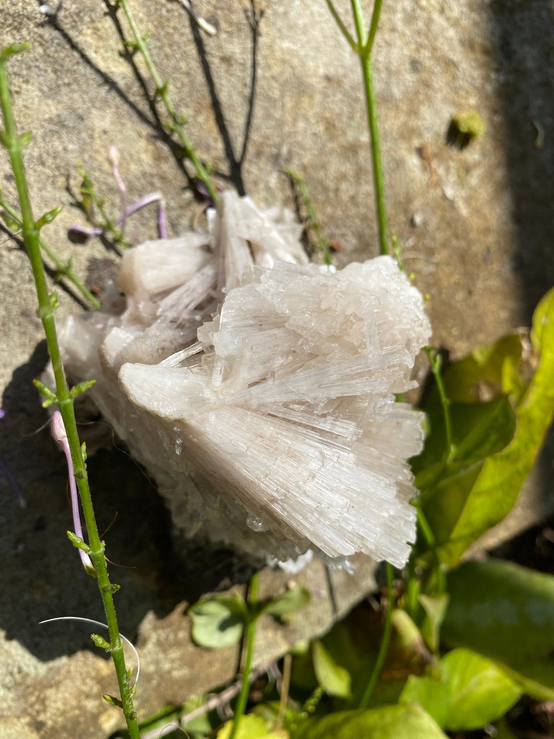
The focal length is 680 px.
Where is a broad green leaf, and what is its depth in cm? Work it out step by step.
Pixel: (464, 692)
Opposite edges: (402, 693), (520, 688)
Size in the image = √((520 − 402)² + (693 − 688)²) = 118 px
Physical size ≈ 2.9 cm
Distance from the camera = focal length × physical size ÷ size in the image = 680 × 2.9 ÷ 118 = 16.7 cm
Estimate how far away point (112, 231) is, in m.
0.145
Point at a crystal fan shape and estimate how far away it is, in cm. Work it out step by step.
Pixel: (262, 385)
Opposite edges: (129, 252), (413, 539)
Size in the image = √((413 − 129)² + (539 − 252)²) = 404 px
Physical size ≈ 6.5 cm
Distance from the camera = focal length × physical size ÷ size in the image = 680 × 6.5 ÷ 404 = 10.9 cm
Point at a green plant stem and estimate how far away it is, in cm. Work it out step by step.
Pixel: (374, 151)
Opposite edges: (364, 52), (385, 253)
Size in the image = √((385 − 364)² + (253 − 52)²) = 202 px
Physical size ≈ 4.2 cm
Distance from the camera = focal length × physical size ÷ size in the image = 680 × 4.2 ÷ 202 = 14.1 cm
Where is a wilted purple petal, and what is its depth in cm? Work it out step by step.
Pixel: (72, 483)
Opposite edges: (56, 411), (89, 570)
Size in the image = √((89 − 56)² + (570 − 411)²) = 162 px
Physical size ≈ 2.8 cm
Distance from the camera = focal length × physical size ÷ size in the image = 680 × 2.8 ÷ 162 = 11.8 cm
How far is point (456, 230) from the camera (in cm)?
18.1
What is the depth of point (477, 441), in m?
0.155
